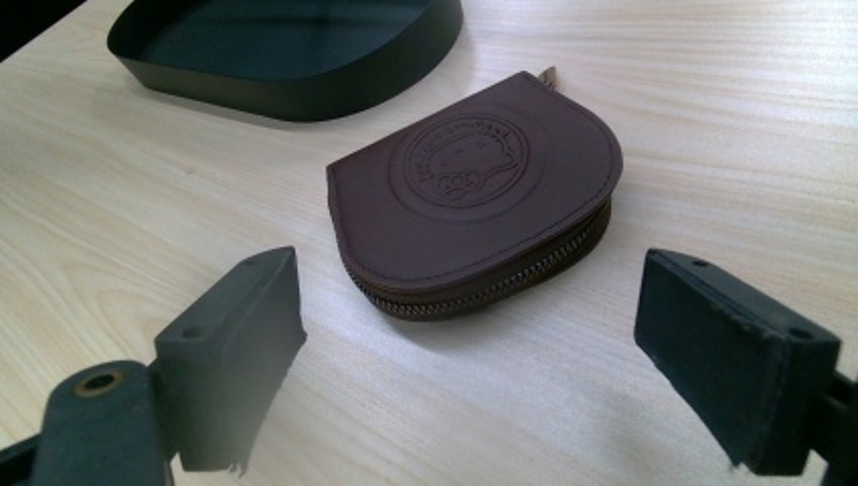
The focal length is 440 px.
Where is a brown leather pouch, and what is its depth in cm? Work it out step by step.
Pixel: (468, 201)
Edges: (345, 266), (612, 136)
Span in the image = sqrt((612 - 345)^2 + (266 - 136)^2) = 297 px
True span ≈ 10.5 cm
Distance = focal length * true span / span in the image = 440 * 10.5 / 297 = 15.6 cm
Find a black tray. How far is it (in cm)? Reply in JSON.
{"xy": [288, 59], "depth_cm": 29.7}
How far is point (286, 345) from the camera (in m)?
0.093
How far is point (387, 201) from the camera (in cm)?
16.3
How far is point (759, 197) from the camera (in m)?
0.156
